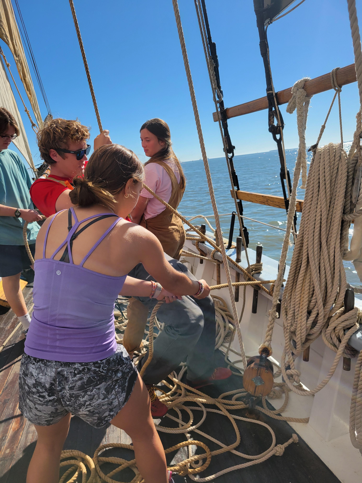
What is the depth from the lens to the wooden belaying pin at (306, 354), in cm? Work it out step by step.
Edge pixels: (308, 345), (307, 361)
Physical size across the line of sight ≈ 8.2 cm
Size in pixels = √((308 − 307)² + (361 − 345)²) = 16 px
Focal length ≈ 310 px
Distance from the camera = focal length × physical size ÷ size in pixels = 310 × 8.2 ÷ 16 = 158.9 cm
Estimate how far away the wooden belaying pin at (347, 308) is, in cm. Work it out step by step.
Edge pixels: (349, 287), (347, 370)
Physical size across the line of sight ≈ 35.4 cm
Size in pixels = √((349 − 347)² + (370 − 287)²) = 83 px
Distance from the camera = focal length × physical size ÷ size in pixels = 310 × 35.4 ÷ 83 = 132.2 cm
